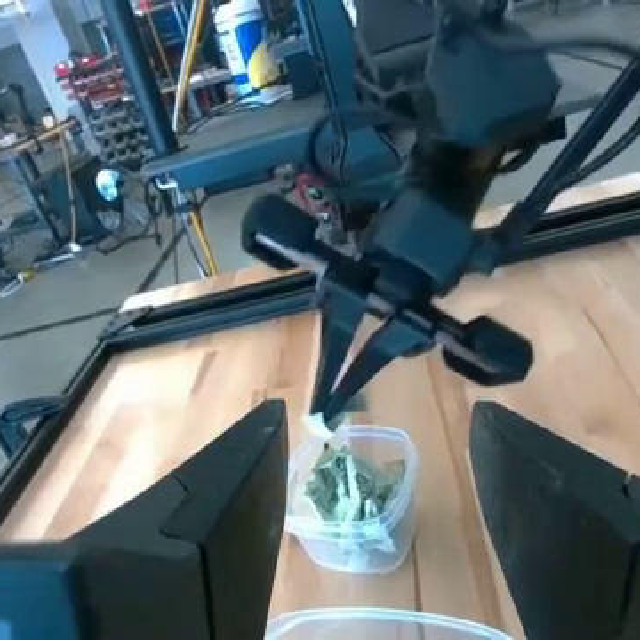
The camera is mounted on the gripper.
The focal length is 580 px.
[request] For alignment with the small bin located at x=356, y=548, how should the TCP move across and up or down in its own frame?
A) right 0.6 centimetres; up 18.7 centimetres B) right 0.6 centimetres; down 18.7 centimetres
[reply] B
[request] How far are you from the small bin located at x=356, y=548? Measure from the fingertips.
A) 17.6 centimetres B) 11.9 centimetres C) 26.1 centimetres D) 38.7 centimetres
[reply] C
